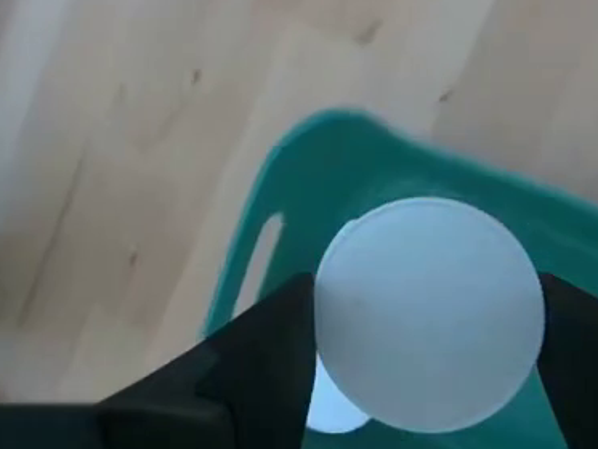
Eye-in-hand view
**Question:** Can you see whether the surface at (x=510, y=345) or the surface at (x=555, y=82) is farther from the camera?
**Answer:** the surface at (x=555, y=82)

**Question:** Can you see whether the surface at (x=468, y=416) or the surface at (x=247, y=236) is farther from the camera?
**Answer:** the surface at (x=247, y=236)

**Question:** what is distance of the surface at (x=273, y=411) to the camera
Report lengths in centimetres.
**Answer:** I'd say 7.7 centimetres.

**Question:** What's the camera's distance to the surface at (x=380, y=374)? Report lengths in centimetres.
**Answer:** 9.6 centimetres.

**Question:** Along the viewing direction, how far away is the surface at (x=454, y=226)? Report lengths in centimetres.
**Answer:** It's about 9.3 centimetres away.

